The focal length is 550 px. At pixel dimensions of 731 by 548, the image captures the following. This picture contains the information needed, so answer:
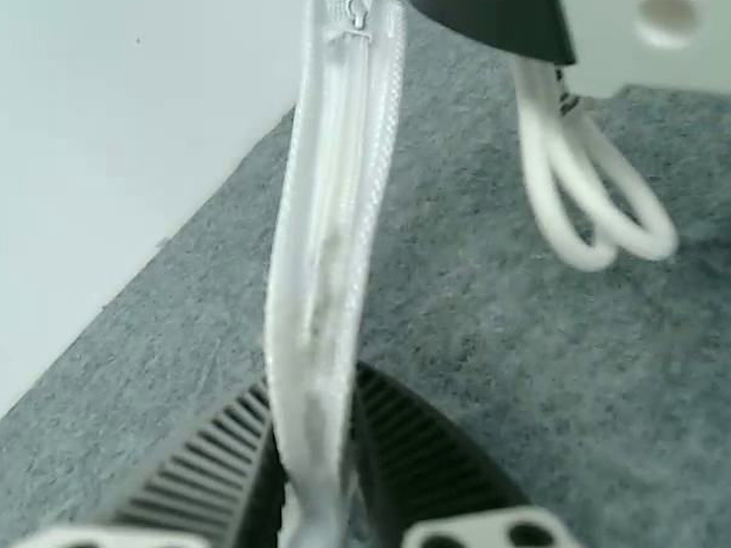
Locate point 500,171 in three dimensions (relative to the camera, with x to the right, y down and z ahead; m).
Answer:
(0.072, -0.055, 0.294)

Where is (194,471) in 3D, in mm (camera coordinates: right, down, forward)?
(-28, 32, 88)

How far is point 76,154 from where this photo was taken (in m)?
0.374

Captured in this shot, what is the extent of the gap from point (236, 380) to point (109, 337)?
4.80 inches

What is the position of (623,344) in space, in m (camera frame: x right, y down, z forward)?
(0.103, 0.028, 0.222)

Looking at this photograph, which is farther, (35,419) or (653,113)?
(35,419)

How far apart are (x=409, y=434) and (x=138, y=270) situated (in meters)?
0.346

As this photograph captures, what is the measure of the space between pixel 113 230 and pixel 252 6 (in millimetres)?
201

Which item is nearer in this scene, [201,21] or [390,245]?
[390,245]

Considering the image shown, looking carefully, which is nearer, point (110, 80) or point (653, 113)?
point (653, 113)

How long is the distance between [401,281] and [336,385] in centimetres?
17.7

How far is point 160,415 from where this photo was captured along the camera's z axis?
0.306 m

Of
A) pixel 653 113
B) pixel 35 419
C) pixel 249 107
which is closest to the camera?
pixel 653 113

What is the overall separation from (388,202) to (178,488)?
247mm

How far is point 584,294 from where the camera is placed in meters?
0.239

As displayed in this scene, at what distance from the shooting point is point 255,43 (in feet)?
1.428

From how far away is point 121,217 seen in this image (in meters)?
0.401

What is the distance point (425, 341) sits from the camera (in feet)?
0.849

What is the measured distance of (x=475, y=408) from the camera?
23.3cm

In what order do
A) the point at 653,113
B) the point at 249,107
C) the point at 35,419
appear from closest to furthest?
the point at 653,113 → the point at 35,419 → the point at 249,107

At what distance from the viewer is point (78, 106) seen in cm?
36.8

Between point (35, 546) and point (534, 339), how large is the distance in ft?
0.671

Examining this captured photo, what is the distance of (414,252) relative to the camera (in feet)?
0.948
